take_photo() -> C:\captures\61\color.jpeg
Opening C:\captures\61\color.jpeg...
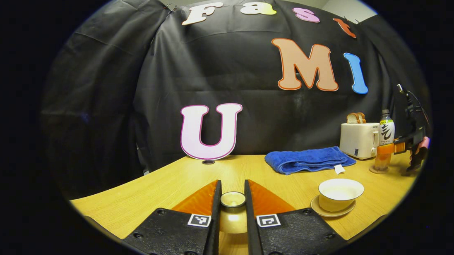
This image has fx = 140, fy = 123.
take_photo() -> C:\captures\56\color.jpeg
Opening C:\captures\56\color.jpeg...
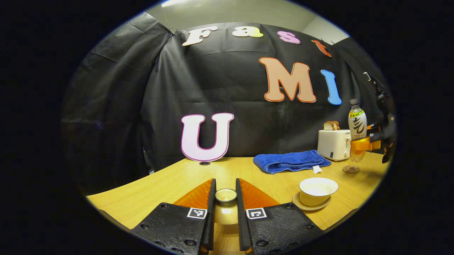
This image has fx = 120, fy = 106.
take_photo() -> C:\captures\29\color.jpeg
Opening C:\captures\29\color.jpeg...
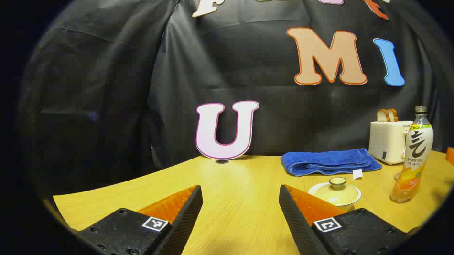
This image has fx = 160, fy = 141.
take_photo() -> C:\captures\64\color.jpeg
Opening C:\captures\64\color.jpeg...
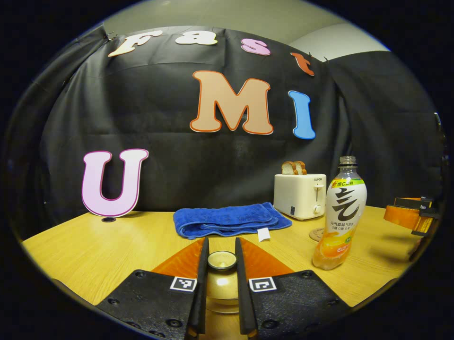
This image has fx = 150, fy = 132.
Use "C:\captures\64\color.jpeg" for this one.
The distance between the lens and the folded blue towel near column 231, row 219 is 40 centimeters.
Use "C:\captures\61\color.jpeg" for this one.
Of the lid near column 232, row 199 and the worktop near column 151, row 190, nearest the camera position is the lid.
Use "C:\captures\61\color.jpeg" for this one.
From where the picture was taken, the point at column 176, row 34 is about 57 centimeters away.
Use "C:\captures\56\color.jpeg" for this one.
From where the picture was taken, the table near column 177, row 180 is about 29 centimeters away.
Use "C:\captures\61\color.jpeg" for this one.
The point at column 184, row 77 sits 62 centimeters from the camera.
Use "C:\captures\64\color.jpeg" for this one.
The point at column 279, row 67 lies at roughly 62 centimeters from the camera.
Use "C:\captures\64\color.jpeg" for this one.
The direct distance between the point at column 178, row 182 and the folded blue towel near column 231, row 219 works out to 27 centimeters.
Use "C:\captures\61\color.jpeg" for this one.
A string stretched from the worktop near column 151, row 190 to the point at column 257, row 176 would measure 30 centimeters.
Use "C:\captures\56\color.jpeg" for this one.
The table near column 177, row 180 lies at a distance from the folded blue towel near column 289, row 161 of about 42 centimeters.
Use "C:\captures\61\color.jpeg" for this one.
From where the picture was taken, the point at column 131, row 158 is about 51 centimeters away.
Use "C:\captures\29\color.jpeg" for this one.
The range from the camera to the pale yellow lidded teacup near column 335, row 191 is 15 centimeters.
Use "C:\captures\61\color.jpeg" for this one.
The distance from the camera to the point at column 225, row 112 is 61 centimeters.
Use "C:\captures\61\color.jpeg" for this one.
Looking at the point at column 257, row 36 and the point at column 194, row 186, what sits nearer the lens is the point at column 194, row 186.
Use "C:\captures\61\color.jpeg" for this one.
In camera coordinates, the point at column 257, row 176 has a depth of 37 centimeters.
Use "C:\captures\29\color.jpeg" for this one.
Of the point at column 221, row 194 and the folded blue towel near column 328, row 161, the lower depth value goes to the point at column 221, row 194.
